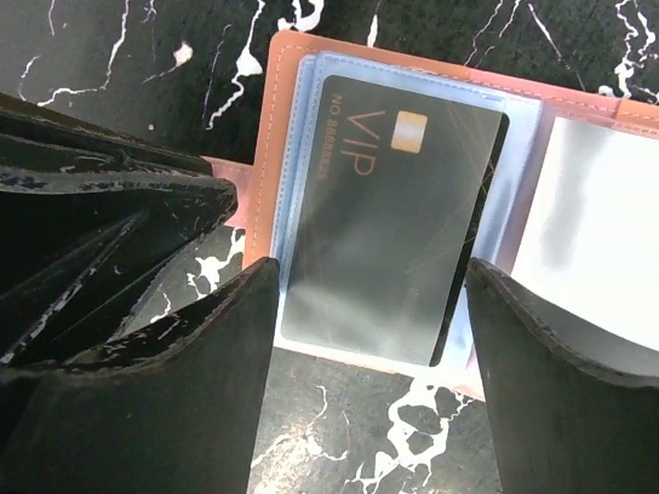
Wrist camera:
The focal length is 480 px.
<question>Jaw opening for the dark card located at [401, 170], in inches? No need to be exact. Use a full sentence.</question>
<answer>The estimated width of the dark card located at [401, 170] is 2 in.</answer>
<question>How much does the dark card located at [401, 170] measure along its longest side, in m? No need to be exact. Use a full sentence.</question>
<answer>The overall length of the dark card located at [401, 170] works out to 0.08 m.</answer>
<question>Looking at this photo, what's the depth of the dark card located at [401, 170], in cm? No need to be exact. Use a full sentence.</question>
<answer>From the viewpoint of this photo, the dark card located at [401, 170] is 14 cm away.</answer>
